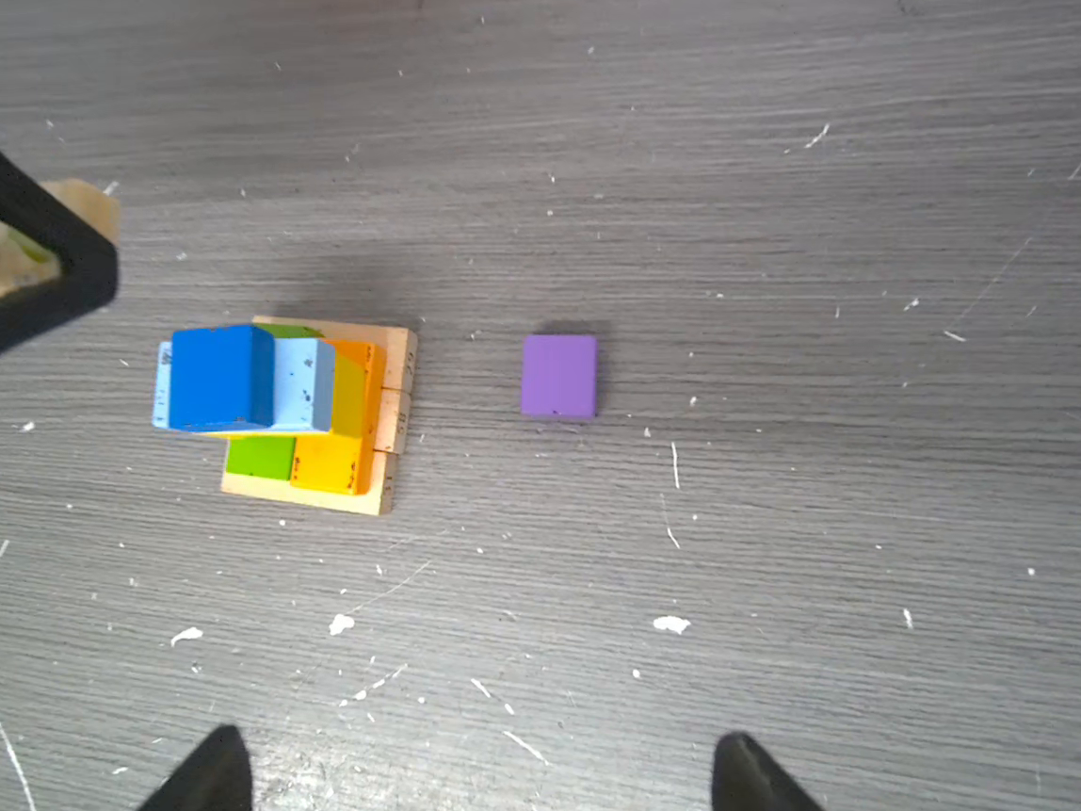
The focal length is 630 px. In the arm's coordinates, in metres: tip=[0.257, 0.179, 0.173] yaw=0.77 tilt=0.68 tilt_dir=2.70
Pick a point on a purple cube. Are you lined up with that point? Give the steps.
Purple cube: at (558, 376)
Going straight down, the gripper lands at: (588, 606)
Gap right in the image ~ -0.007 m
Gap up in the image ~ 0.085 m
Image right, in the arm's axes = (cos(yaw), sin(yaw)) = (cos(0.77), sin(0.77)) = (0.718, 0.696)
Image up, in the arm's axes = (-sin(yaw), cos(yaw)) = (-0.696, 0.718)
Move = gap right * image right + gap up * image up = -0.007 * (0.718, 0.696) + 0.085 * (-0.696, 0.718) = (-0.064, 0.056) m
Target = tip + move = (0.257, 0.179) + (-0.064, 0.056) = (0.193, 0.235) m
Distance to move = sqrt((-0.064)**2 + 0.056**2) = 0.085 m
Lined up (within 0.02 m)? 0.085 >= 0.02, so no
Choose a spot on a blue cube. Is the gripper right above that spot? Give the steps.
Blue cube: at (221, 376)
Going straight down, the gripper lands at: (588, 606)
Gap right in the image ~ -0.102 m
Gap up in the image ~ 0.076 m
Image right, in the arm's axes = (cos(yaw), sin(yaw)) = (cos(0.77), sin(0.77)) = (0.718, 0.696)
Image up, in the arm's axes = (-sin(yaw), cos(yaw)) = (-0.696, 0.718)
Move = gap right * image right + gap up * image up = -0.102 * (0.718, 0.696) + 0.076 * (-0.696, 0.718) = (-0.126, -0.016) m
Target = tip + move = (0.257, 0.179) + (-0.126, -0.016) = (0.131, 0.163) m
Distance to move = sqrt((-0.126)**2 + (-0.016)**2) = 0.127 m
Lined up (within 0.02 m)? 0.127 >= 0.02, so no
